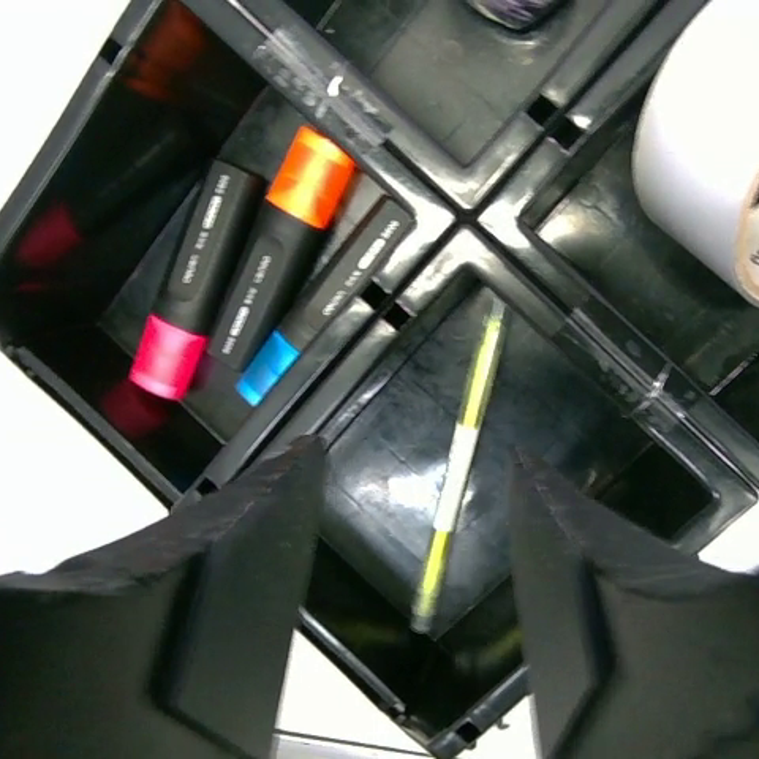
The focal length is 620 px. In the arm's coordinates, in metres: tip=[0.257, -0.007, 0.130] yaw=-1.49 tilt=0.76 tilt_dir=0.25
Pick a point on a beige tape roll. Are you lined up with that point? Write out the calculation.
Beige tape roll: pixel (755, 62)
Spot straight below the gripper: (467, 389)
Offset right in the picture ≈ 0.079 m
Offset up in the picture ≈ 0.093 m
Picture right, in the arm's axes = (cos(yaw), sin(yaw)) = (cos(-1.49), sin(-1.49)) = (0.081, -0.997)
Picture up, in the arm's axes = (-sin(yaw), cos(yaw)) = (0.997, 0.081)
Move = offset right × picture right + offset up × picture up = 0.079 × (0.081, -0.997) + 0.093 × (0.997, 0.081) = (0.099, -0.071) m
New position = tip + move = (0.257, -0.007) + (0.099, -0.071) = (0.356, -0.078) m
Length of the move = √(0.099² + (-0.071)²) = 0.122 m
Lined up (within 0.02 m)? 0.122 ≥ 0.02, so no
